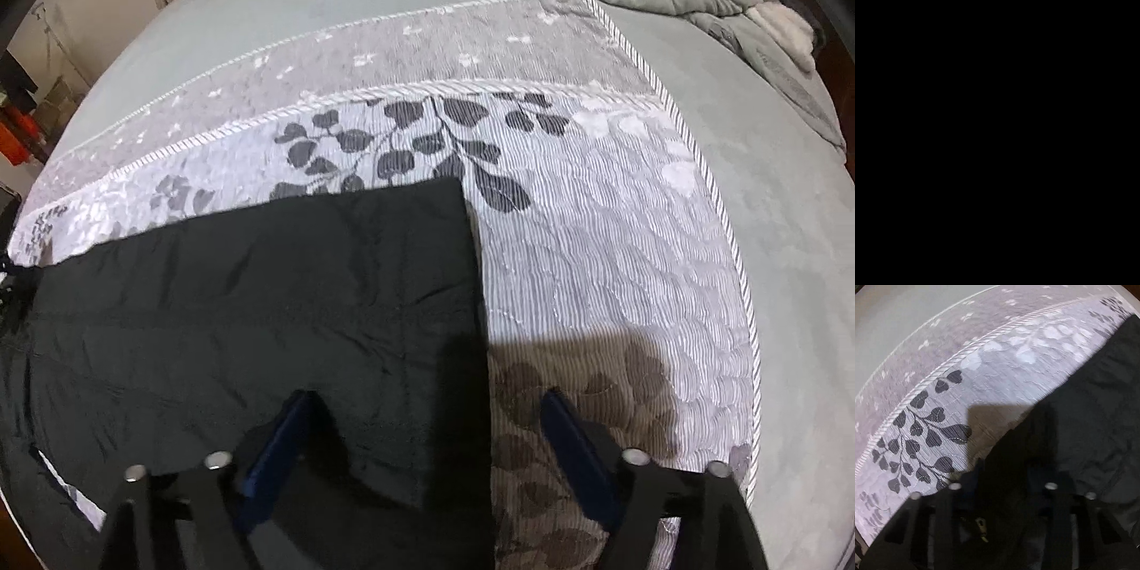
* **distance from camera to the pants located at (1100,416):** 14 cm
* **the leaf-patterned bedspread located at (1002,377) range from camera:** 17 cm
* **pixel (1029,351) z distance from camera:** 17 cm
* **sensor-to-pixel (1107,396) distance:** 14 cm
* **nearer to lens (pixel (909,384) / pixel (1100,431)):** pixel (1100,431)
